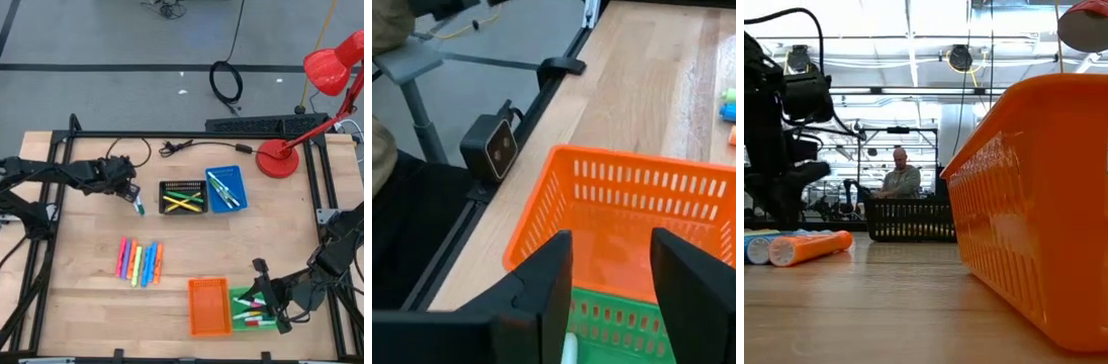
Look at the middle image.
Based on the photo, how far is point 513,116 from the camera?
0.352 metres

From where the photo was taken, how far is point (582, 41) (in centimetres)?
49.4

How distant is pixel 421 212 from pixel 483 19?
8.071 feet

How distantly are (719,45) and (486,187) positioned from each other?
377mm

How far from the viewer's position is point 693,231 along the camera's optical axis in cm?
26.4

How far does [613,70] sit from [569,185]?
0.730ft

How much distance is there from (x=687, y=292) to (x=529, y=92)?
189.5 centimetres

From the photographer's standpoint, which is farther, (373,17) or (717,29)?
(373,17)

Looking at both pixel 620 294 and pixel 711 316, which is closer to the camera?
pixel 711 316

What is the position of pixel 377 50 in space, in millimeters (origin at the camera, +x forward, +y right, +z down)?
(628, -318, -238)

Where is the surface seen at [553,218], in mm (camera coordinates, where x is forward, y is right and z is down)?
(261, 0, 28)

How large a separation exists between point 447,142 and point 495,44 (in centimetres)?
98.2

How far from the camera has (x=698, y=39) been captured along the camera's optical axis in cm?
46.9

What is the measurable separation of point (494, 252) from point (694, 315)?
0.220 metres

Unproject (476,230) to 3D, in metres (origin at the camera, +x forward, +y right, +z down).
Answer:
(0.291, -0.065, 0.041)

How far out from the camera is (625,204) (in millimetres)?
280

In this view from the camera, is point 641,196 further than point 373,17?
No

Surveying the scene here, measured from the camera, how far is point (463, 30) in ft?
8.207

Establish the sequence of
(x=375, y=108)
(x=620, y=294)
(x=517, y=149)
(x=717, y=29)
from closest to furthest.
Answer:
(x=620, y=294)
(x=517, y=149)
(x=717, y=29)
(x=375, y=108)

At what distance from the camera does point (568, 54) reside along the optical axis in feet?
1.561

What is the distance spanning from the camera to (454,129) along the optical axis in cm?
173.7

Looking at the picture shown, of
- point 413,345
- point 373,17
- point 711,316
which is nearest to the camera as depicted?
point 413,345

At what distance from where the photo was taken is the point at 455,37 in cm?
244.1
